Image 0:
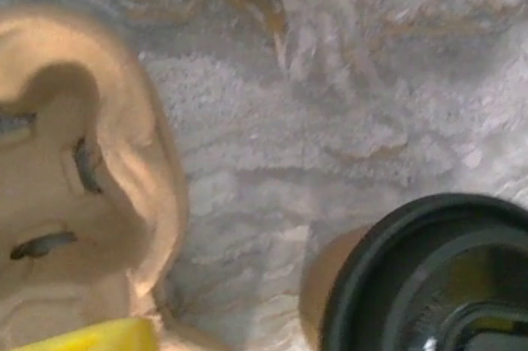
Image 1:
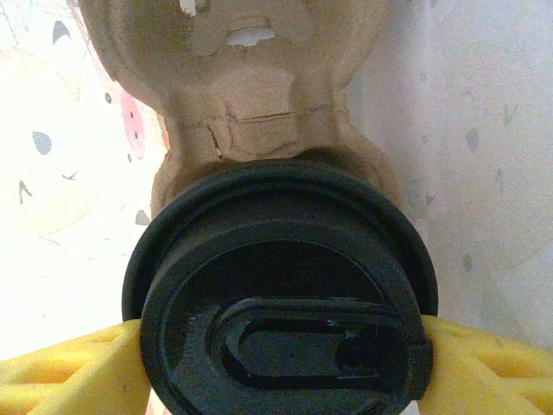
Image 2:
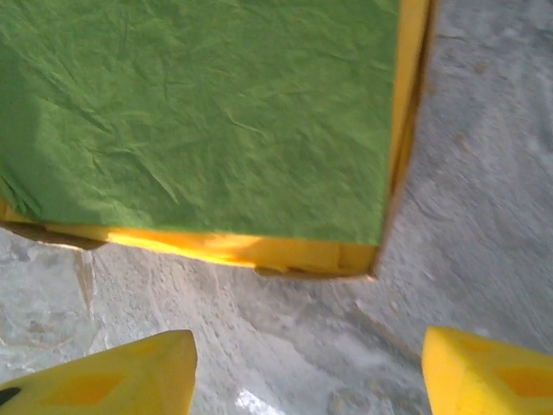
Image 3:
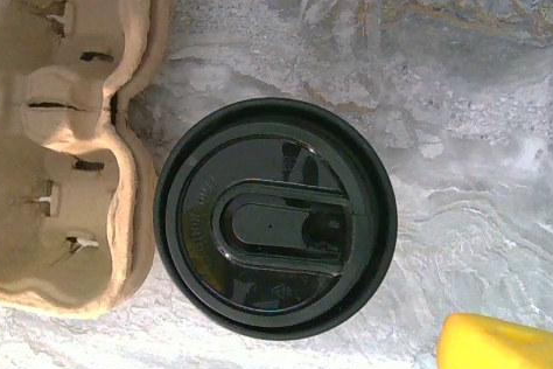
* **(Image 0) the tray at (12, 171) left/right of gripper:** Left.
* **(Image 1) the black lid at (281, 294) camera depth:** 7.7 centimetres.
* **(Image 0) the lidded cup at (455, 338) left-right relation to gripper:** Right.
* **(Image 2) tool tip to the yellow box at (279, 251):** 9.9 centimetres.
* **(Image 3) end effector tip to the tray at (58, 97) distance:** 16.5 centimetres.
